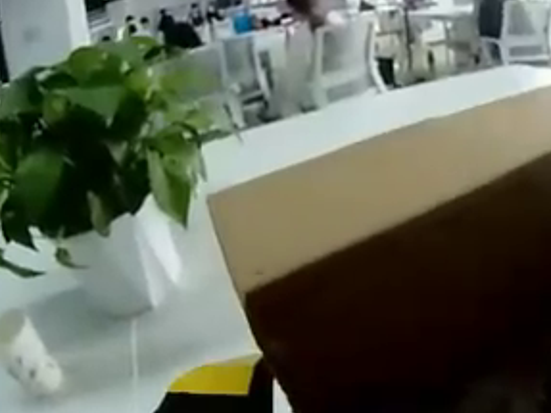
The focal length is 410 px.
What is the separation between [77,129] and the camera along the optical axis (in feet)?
1.17

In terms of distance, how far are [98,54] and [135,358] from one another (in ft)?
0.98

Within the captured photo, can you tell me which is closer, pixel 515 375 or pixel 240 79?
pixel 515 375

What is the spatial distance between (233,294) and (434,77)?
3775mm

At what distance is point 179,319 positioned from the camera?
447 mm

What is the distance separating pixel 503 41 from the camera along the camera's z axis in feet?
7.89

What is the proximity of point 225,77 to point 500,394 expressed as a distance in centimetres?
237.1

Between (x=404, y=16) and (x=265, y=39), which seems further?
(x=404, y=16)

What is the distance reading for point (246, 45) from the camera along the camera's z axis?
2.87 metres

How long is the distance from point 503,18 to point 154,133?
2.86m

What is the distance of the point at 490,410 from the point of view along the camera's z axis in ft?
0.63

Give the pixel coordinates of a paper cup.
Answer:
(22,348)

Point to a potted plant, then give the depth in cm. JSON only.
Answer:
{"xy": [79, 150], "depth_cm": 36.2}

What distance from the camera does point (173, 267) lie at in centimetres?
51.8

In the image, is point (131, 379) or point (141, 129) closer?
point (131, 379)

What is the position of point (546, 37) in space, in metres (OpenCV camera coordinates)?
(1.968, -1.302, 2.378)

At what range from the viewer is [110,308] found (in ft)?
1.54

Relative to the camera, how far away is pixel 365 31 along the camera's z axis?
7.358ft

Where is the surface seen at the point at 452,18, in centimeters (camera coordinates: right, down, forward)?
(162.1, -184.7, 337.7)
